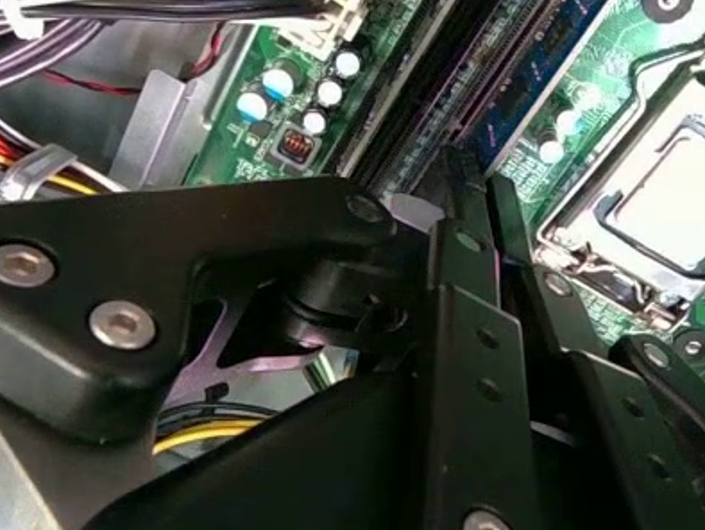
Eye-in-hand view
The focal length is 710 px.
Q1. what depth is pixel [367, 339] at
Reply in plain English.
A1. 11.7 cm, roughly.

Q2. what depth is pixel [693, 292] at
Reply in plain English.
A2. 19.3 cm, roughly.

Q3. what depth is pixel [566, 299] at
Reply in plain English.
A3. 12.6 cm, roughly.

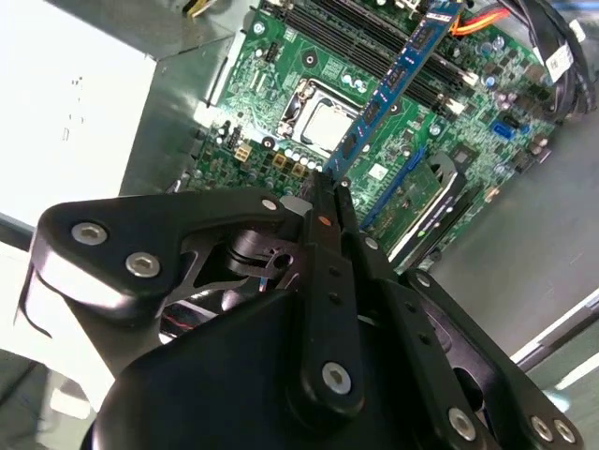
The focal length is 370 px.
Q4. what depth is pixel [129, 233] at
Reply in plain English.
A4. 7.9 cm, roughly.

Q5. what depth is pixel [17, 197] at
Reply in plain English.
A5. 19.1 cm, roughly.

Q6. what depth is pixel [431, 41] at
Reply in plain English.
A6. 15.1 cm, roughly.

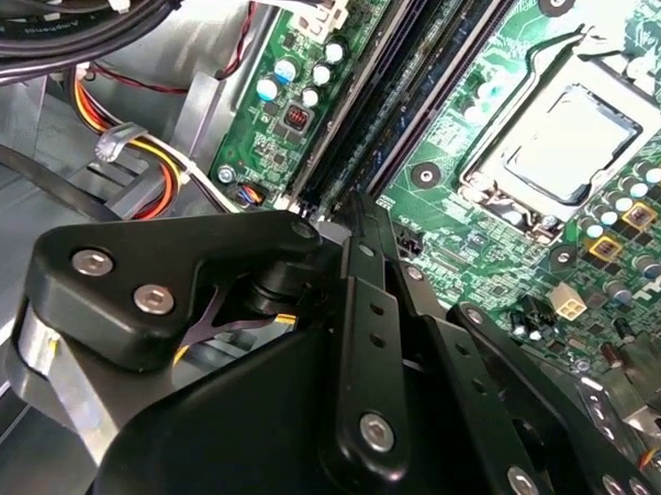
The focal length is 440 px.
Q7. what depth is pixel [580, 177] at
Reply in plain English.
A7. 17.1 cm, roughly.

Q8. what depth is pixel [463, 255] at
Reply in plain English.
A8. 20.1 cm, roughly.

Q9. what depth is pixel [14, 283] at
Reply in plain English.
A9. 10.3 cm, roughly.

